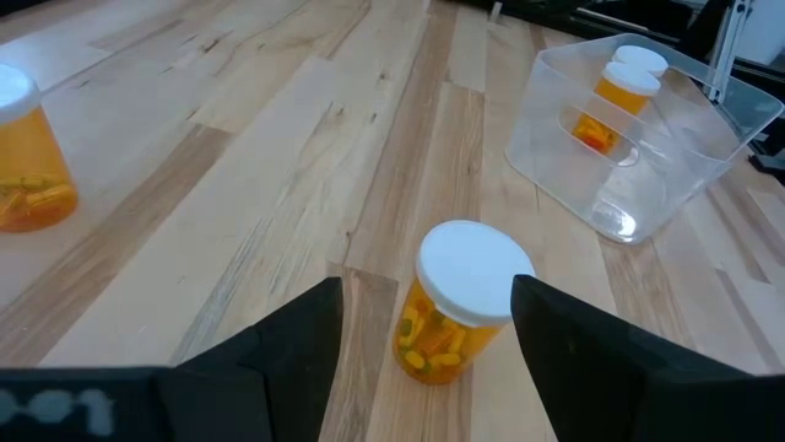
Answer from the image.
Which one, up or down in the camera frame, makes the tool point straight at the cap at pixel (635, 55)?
Up

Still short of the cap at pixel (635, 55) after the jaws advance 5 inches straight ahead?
Yes

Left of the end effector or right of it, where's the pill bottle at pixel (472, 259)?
Right

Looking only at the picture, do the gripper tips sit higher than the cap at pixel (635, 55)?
No

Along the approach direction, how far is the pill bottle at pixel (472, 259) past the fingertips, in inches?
1.8 inches

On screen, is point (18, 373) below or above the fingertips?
Below

